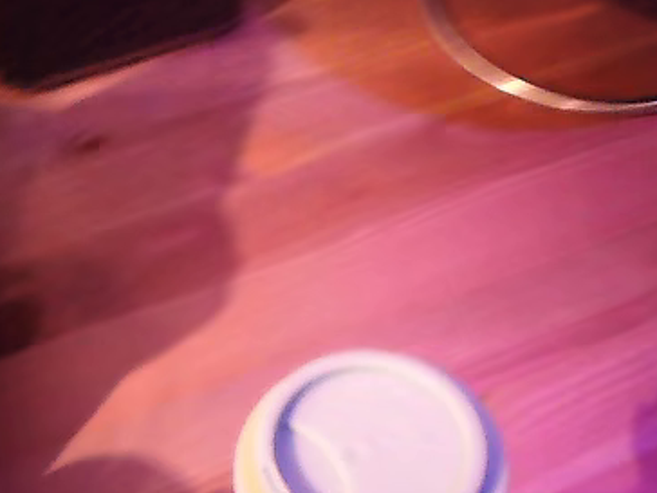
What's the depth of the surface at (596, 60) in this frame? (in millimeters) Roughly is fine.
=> 439
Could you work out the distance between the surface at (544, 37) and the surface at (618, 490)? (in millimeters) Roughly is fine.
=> 247
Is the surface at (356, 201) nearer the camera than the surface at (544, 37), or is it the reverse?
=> surface at (356, 201)
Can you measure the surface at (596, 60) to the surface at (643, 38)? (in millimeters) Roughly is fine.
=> 31
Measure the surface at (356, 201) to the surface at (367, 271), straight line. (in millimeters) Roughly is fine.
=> 39
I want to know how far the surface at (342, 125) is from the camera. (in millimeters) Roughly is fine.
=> 416
